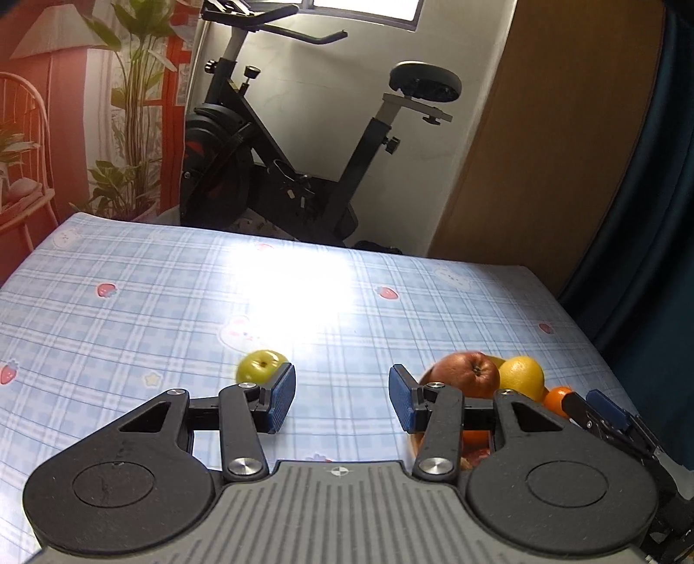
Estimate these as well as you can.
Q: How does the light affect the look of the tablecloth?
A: A bright glare washes out part of its pattern near the middle of the far side.
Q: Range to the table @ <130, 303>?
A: Roughly 12 inches
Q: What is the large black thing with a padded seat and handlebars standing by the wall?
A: An exercise bike
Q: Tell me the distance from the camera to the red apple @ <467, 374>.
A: Roughly 10 inches
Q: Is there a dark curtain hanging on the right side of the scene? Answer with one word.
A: Yes
